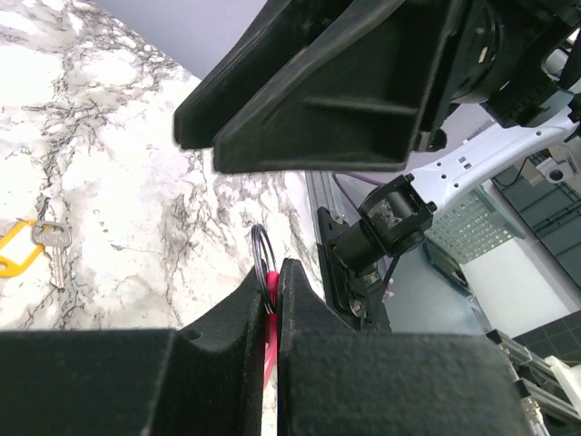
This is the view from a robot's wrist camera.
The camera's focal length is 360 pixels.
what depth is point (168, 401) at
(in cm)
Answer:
3.1
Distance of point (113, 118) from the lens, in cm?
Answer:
38.2
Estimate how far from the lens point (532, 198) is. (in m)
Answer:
2.356
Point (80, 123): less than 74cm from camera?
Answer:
Yes.
